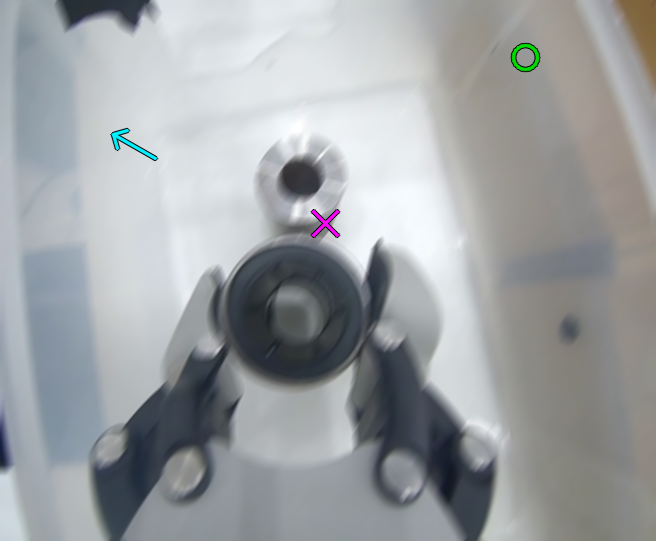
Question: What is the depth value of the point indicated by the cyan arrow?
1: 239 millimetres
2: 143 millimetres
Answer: 2

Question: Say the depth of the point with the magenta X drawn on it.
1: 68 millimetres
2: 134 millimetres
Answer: 2

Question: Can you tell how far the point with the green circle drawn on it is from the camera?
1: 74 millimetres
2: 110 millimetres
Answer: 2

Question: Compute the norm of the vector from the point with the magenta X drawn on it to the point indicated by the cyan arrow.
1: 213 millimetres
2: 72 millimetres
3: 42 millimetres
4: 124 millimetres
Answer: 4

